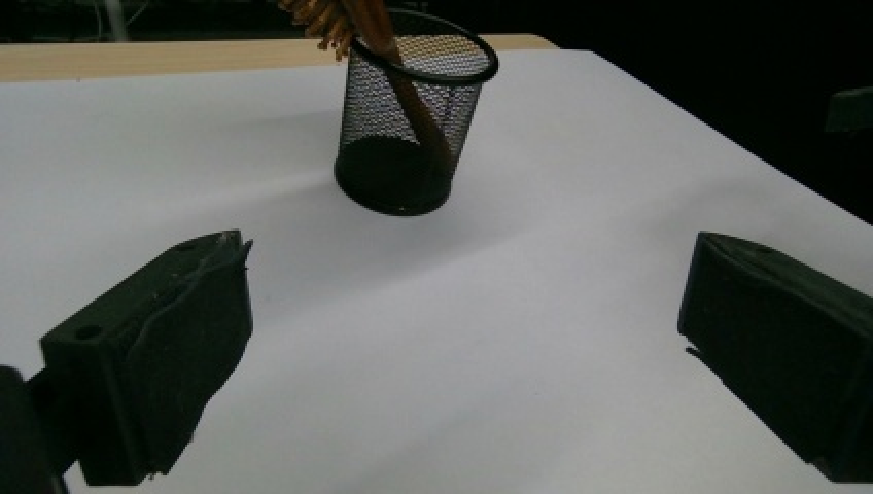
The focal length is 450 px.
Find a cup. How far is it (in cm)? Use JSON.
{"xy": [410, 97], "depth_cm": 23.2}
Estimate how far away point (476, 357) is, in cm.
23.2
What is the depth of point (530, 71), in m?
0.521
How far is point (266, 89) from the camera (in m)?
0.358
